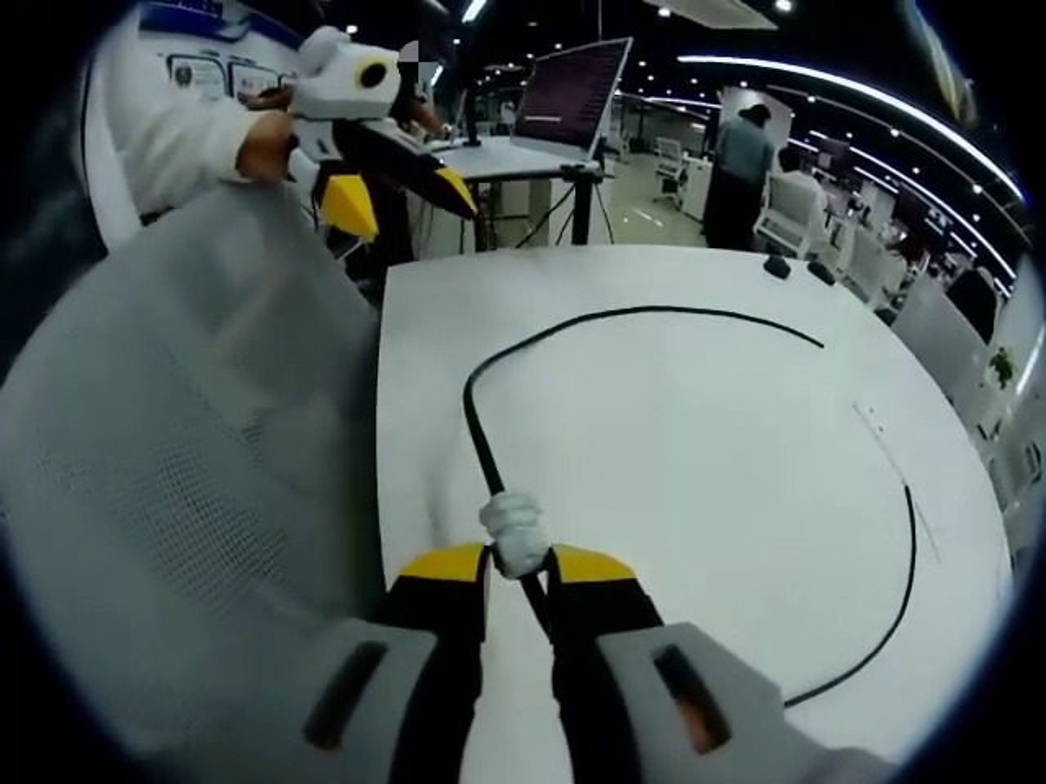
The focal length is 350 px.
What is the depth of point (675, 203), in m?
3.641
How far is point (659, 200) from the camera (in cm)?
382.2
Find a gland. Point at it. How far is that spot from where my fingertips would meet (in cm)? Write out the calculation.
Where the fingertips would meet: at (533, 551), depth ≈ 12.5 cm
Gland: at (518, 533), depth ≈ 11.5 cm
Forward = object depth - fingertip depth = 11.5 - 12.5 = -1.0 cm
Right of the fingertips ≈ -0.6 cm
Down from the fingertips ≈ -1.2 cm
Total distance = √(forward² + right² + down²) = √((-1.0)² + (-0.6)² + (-1.2)²) = 1.7 cm
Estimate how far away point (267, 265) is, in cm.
22.9
